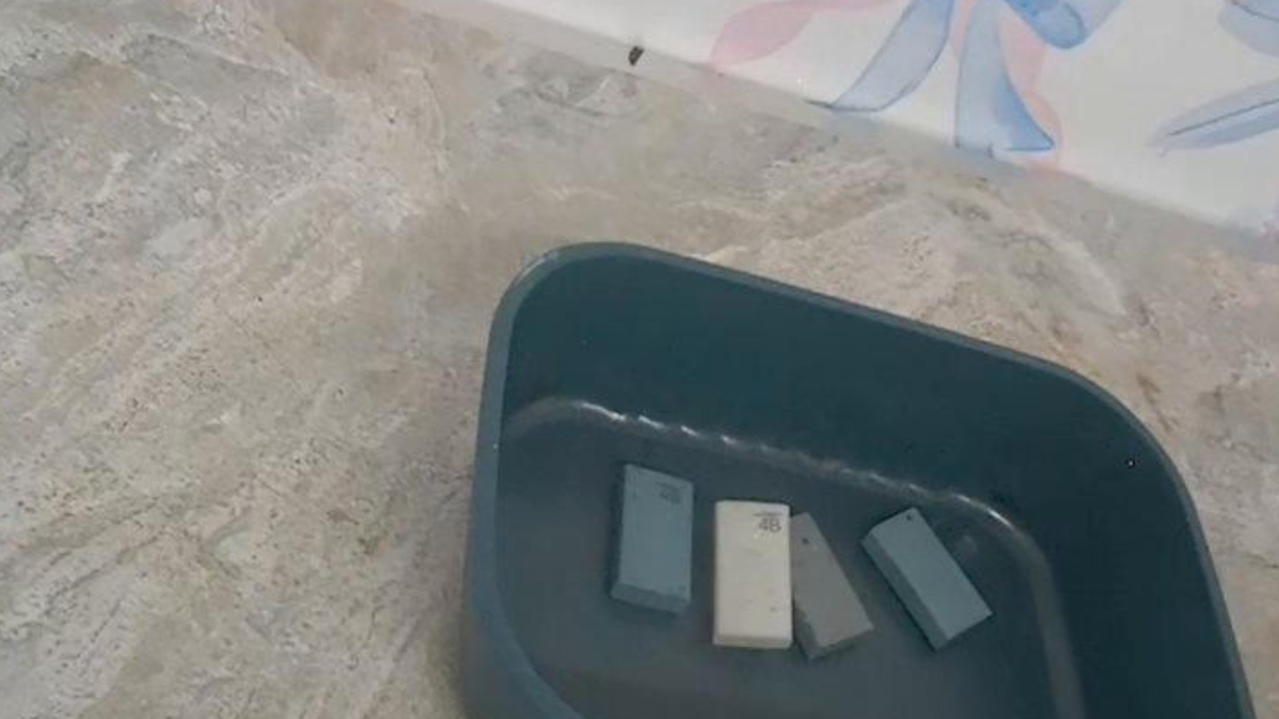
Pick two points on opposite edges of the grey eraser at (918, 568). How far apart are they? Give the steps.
Real size ≈ 4.5 cm
Opposite edges: (884, 521), (965, 631)
Size in pixels = √((965 − 884)² + (631 − 521)²) = 137 px
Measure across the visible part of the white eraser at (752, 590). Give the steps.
Real size ≈ 4.6 cm
Opposite edges: (752, 501), (752, 647)
Size in pixels = 647 − 501 = 146 px
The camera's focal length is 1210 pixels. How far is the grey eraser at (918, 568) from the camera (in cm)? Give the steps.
Distance = focal length × real size / size in pixels = 1210 × 4.5 / 137 = 39.7 cm
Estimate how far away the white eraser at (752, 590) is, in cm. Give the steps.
Distance = focal length × real size / size in pixels = 1210 × 4.6 / 146 = 38.1 cm
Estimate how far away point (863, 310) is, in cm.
39.8
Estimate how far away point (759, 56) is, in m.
0.578
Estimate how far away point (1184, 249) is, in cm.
61.0
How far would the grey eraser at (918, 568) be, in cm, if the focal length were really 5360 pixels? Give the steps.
Distance = focal length × real size / size in pixels = 5360 × 4.5 / 137 = 176.1 cm
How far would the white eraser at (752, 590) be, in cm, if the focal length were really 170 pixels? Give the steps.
Distance = focal length × real size / size in pixels = 170 × 4.6 / 146 = 5.4 cm
